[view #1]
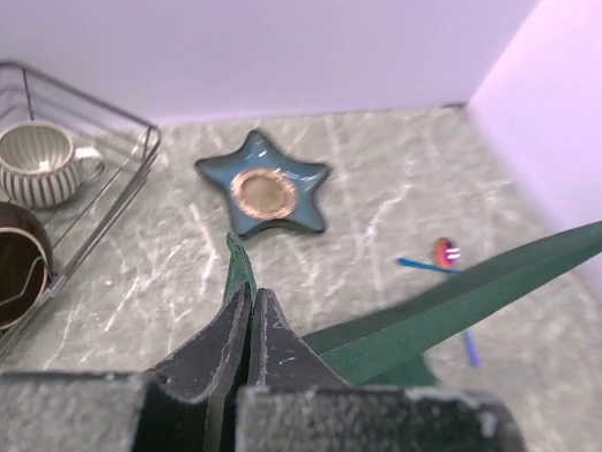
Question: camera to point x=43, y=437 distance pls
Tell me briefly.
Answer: Seen from the camera, point x=43, y=437 lies at a depth of 29 millimetres.

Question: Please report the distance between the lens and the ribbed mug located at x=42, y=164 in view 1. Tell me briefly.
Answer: From the lens, the ribbed mug located at x=42, y=164 in view 1 is about 583 millimetres away.

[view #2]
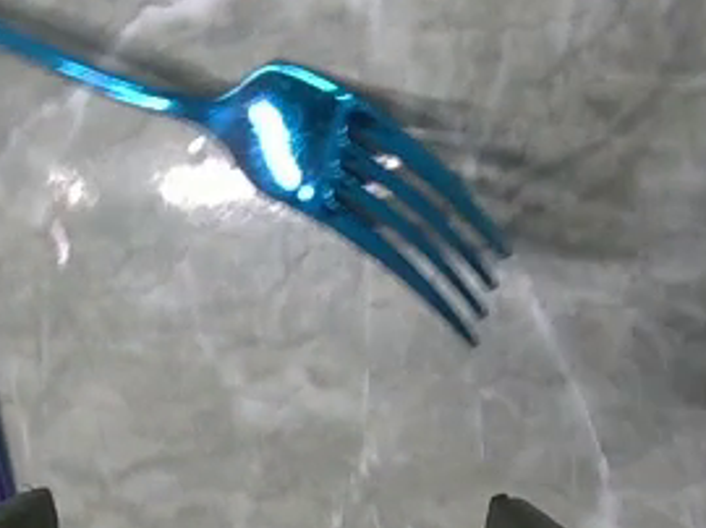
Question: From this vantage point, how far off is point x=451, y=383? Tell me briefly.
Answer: Measured from the camera, point x=451, y=383 is 179 millimetres away.

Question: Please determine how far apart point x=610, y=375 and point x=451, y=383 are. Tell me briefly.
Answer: In the real scene, point x=610, y=375 and point x=451, y=383 are separated by 28 millimetres, point to point.

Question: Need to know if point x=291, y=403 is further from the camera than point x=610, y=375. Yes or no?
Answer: Yes.

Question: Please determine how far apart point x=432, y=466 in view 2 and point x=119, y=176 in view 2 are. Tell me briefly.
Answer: The estimated distance from point x=119, y=176 in view 2 to point x=432, y=466 in view 2 is 80 millimetres.

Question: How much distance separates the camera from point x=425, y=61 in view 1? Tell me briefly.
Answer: The camera sees point x=425, y=61 in view 1 at a depth of 888 millimetres.

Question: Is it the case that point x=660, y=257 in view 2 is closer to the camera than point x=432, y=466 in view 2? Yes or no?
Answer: Yes.

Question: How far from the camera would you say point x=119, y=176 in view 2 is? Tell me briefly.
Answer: Point x=119, y=176 in view 2 has a depth from the camera of 193 millimetres.

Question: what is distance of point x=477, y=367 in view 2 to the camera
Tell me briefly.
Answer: Measured from the camera, point x=477, y=367 in view 2 is 175 millimetres away.

